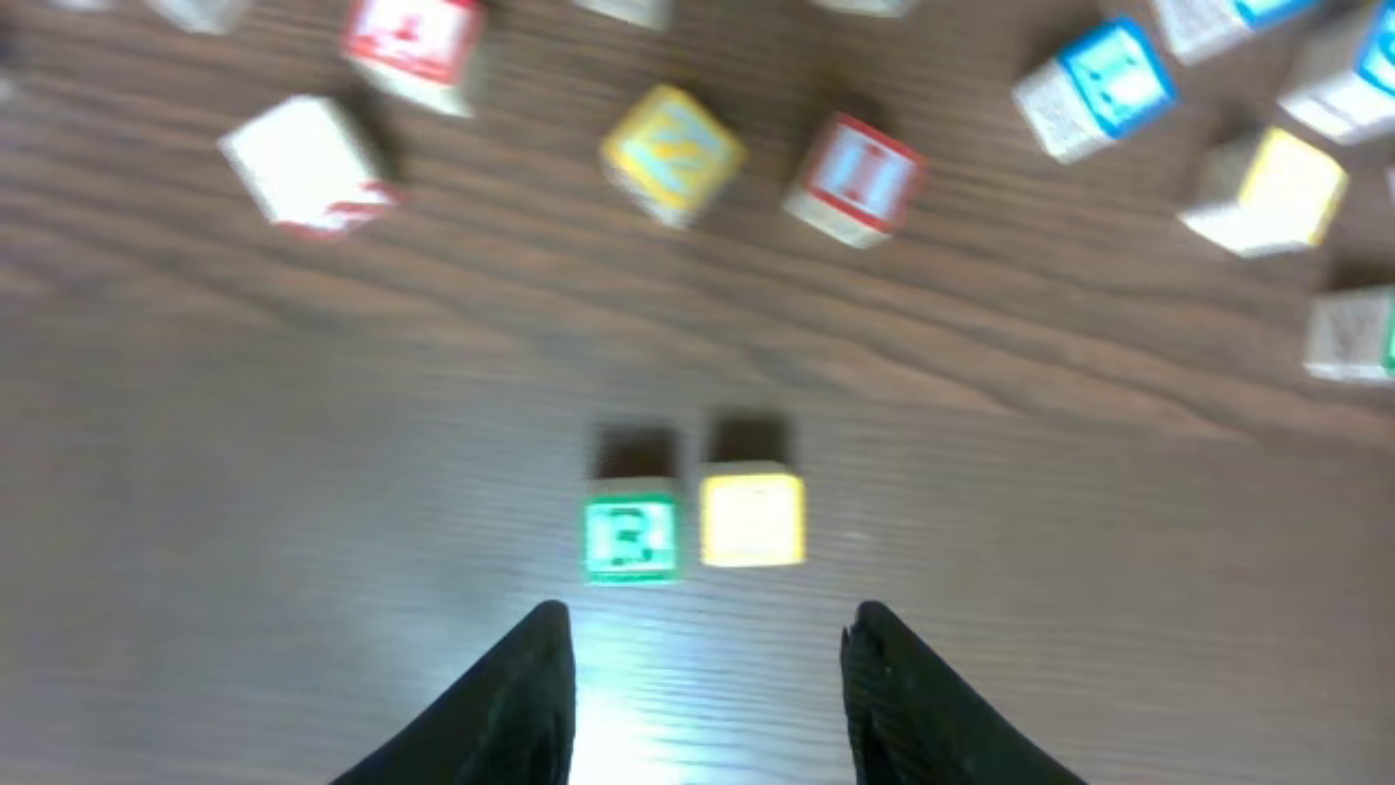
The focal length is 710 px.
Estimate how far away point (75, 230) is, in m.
0.238
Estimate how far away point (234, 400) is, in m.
0.245
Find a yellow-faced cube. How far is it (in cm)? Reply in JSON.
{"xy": [753, 491], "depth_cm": 23.3}
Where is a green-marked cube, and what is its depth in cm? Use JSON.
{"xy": [633, 504], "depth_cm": 23.0}
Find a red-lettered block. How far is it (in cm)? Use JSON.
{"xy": [864, 173], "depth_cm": 23.1}
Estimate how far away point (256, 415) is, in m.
0.246
